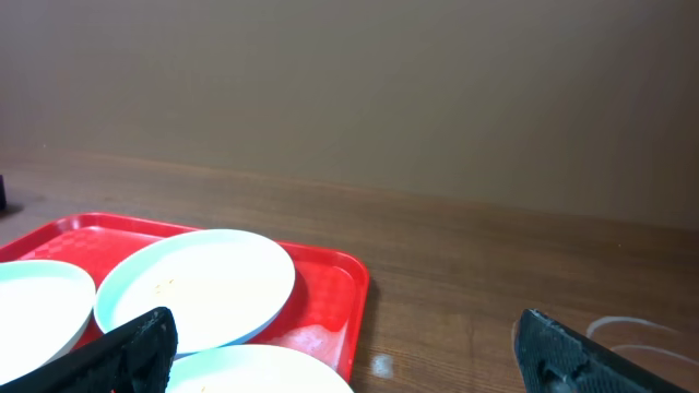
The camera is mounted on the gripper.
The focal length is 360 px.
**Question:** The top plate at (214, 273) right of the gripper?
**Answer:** No.

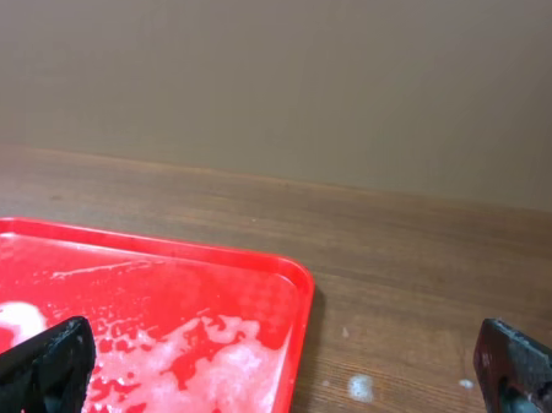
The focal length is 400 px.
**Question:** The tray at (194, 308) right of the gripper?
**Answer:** No.

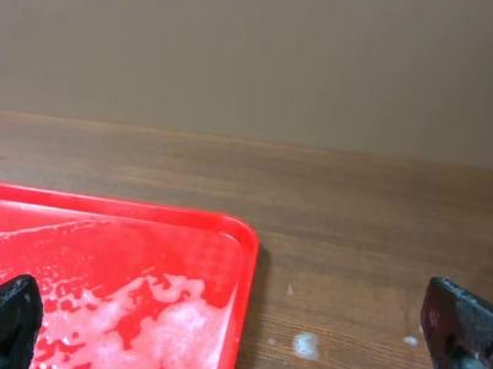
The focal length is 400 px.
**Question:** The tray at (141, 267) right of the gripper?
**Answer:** No.

